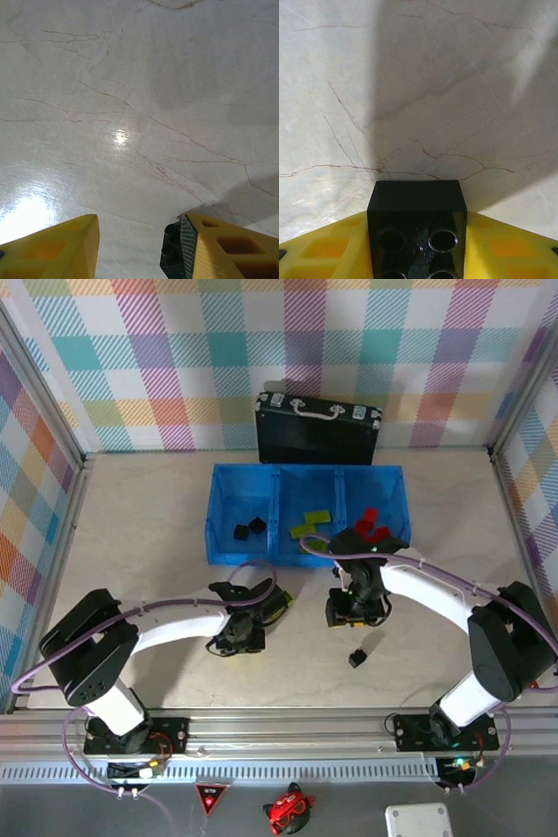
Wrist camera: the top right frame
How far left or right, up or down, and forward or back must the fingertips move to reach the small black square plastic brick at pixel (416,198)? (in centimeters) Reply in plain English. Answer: 0.0 centimetres to the left, 1.7 centimetres up and 0.4 centimetres back to get there.
